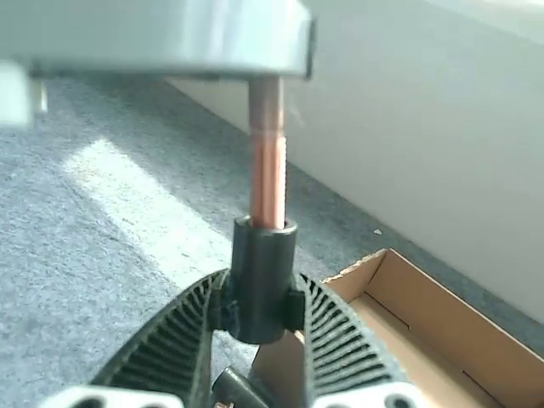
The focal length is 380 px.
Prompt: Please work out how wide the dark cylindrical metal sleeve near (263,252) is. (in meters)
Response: Just about 0.018 meters.

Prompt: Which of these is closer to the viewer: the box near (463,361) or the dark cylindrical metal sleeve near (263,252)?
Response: The dark cylindrical metal sleeve is closest.

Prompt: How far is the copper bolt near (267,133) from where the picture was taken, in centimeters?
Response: Depth: 10.4 centimeters.

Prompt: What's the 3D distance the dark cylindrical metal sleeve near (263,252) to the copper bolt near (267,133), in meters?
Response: Best guess: 0.033 meters.

